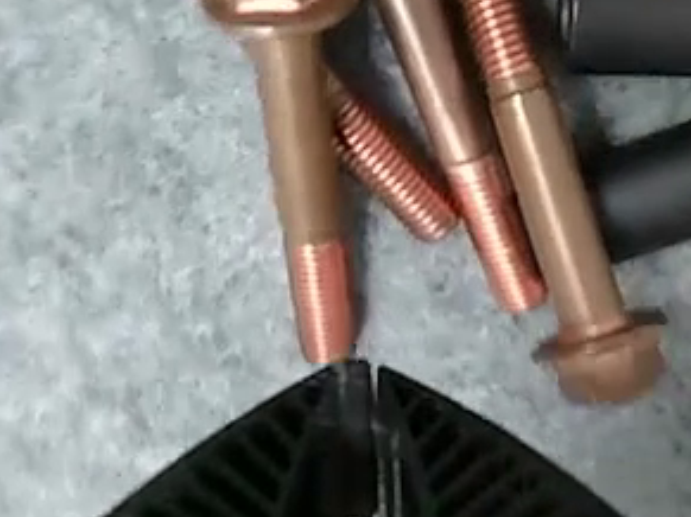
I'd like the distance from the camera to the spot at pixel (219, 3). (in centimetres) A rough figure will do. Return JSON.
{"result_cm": 15}

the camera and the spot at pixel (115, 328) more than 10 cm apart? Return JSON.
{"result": true}

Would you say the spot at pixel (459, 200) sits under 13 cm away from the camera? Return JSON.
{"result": false}

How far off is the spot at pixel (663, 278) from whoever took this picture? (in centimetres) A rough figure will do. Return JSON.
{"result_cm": 18}

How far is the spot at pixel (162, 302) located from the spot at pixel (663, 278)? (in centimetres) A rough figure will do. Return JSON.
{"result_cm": 9}

